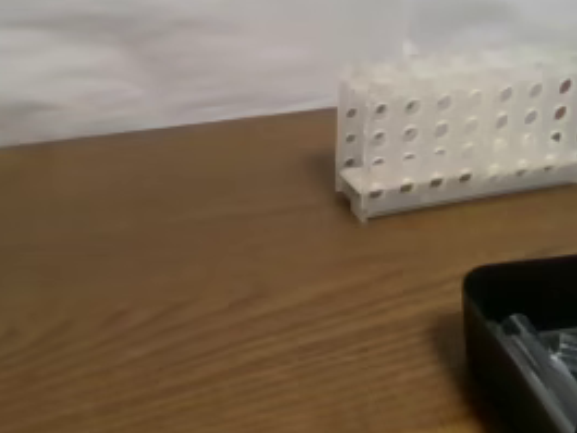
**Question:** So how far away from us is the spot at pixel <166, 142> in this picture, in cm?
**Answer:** 60.5cm.

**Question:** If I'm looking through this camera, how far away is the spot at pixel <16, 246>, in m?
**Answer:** 0.463m.

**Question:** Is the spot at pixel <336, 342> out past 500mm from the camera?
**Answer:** No.

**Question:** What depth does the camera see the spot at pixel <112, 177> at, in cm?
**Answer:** 54.8cm.

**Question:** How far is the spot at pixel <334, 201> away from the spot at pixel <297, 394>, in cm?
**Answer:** 19.5cm.

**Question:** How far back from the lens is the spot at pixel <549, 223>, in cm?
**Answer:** 48.8cm.

